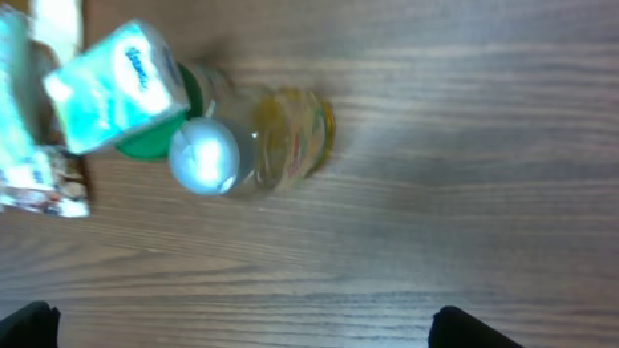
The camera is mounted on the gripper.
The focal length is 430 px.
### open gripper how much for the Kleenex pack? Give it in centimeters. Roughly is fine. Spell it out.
five centimetres

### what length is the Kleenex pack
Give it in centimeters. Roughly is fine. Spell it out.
eight centimetres

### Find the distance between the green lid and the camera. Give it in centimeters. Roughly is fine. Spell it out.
twenty-seven centimetres

